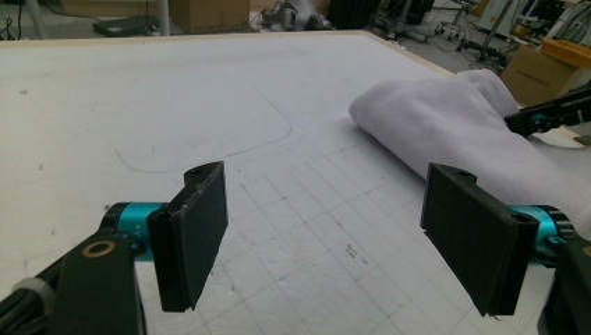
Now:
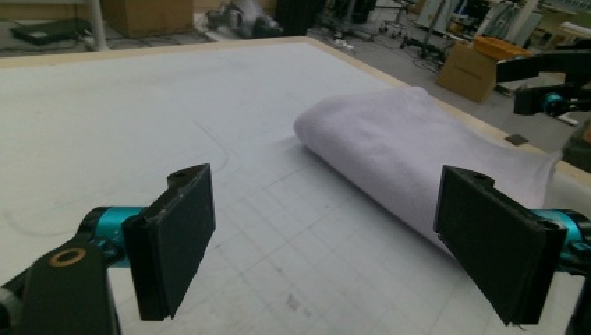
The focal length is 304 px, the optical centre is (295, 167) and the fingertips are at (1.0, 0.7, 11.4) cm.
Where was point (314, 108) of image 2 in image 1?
[368, 92]
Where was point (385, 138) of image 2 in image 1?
[440, 125]
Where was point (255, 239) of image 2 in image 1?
[317, 196]
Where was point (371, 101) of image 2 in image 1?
[431, 84]
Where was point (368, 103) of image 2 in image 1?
[425, 88]
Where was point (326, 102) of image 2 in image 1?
[381, 86]
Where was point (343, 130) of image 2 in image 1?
[395, 117]
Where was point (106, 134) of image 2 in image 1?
[188, 100]
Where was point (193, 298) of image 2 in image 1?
[264, 235]
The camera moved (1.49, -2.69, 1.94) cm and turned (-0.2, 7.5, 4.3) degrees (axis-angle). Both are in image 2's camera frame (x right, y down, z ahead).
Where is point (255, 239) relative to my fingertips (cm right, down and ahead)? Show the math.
Match in image 1: (317, 196)
Lens distortion: small
Corrected for the turn = (317, 196) rotated by (0.2, -7.5, -4.3) degrees = (279, 195)
Parallax in y = 195 - 239 = -44 px
Pixels from centre = 195 - 167 = 28 px
Depth = (focal length · move down - pixels from centre · move ahead) / parallax = (304 · (-2.69) - 28 · 1.94) / (-44) = (-817.76 - 54.32) / (-44) = -872.08 / (-44) = 19.8 cm
Right of the camera = (x - centre x) · depth / focal length = (255 - 295) · 19.8 / 304 = -2.6 cm
Down from the camera = (y - centre y) · depth / focal length = (239 - 167) · 19.8 / 304 = 4.7 cm
From the fingertips = (right, down, depth) - fingertips = (-2.6, 4.7, 19.8) - (1.0, 0.7, 11.4) = (-3.6, 4.0, 8.4) cm
Between the fingers? no
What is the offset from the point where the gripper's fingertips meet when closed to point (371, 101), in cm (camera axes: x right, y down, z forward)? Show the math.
Match in image 1: (431, 84)
Lens distortion: small
Corrected for the turn = (431, 84) rotated by (0.2, -7.5, -4.3) degrees = (380, 79)
Parallax in y = 79 - 101 = -22 px
Pixels from centre = 79 - 167 = -88 px
Depth = (focal length · move down - pixels from centre · move ahead) / parallax = (304 · (-2.69) - (-88) · 1.94) / (-22) = (-817.76 - (-170.72)) / (-22) = -647.04 / (-22) = 29.4 cm
Right of the camera = (x - centre x) · depth / focal length = (371 - 295) · 29.4 / 304 = 7.4 cm
Down from the camera = (y - centre y) · depth / focal length = (101 - 167) · 29.4 / 304 = -6.4 cm
From the fingertips = (right, down, depth) - fingertips = (7.4, -6.4, 29.4) - (1.0, 0.7, 11.4) = (6.4, -7.1, 18.0) cm
Between the fingers? no
